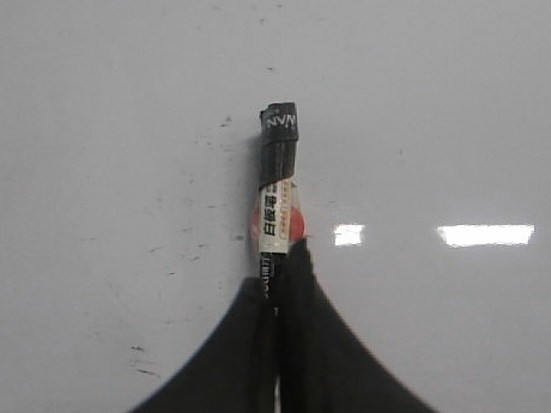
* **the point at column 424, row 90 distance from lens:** 34.2 cm.
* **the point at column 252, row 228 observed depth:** 33.0 cm.
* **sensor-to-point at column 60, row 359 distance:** 32.7 cm.
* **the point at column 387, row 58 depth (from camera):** 34.6 cm.
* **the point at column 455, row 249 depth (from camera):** 32.7 cm.
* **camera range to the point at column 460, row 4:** 34.9 cm.
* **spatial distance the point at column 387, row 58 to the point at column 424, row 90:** 2.9 cm.
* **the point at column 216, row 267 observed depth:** 33.0 cm.
